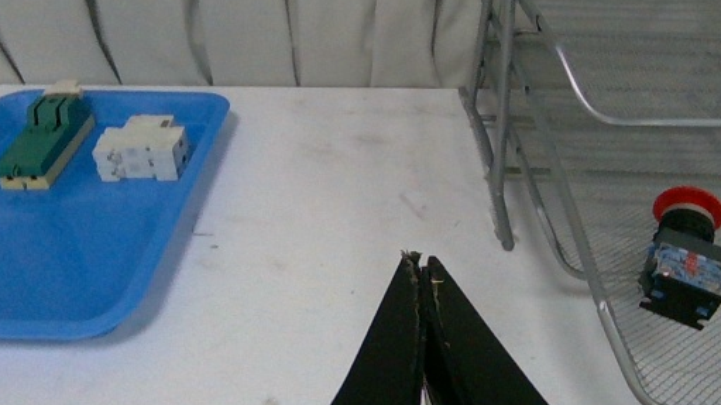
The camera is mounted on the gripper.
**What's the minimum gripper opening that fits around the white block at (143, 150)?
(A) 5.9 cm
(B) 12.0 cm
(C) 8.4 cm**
C

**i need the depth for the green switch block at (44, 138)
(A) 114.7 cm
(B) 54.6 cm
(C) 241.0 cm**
B

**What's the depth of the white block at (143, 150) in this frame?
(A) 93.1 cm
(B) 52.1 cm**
B

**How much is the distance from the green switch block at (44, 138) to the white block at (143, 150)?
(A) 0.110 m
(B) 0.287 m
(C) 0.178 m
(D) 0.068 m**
A

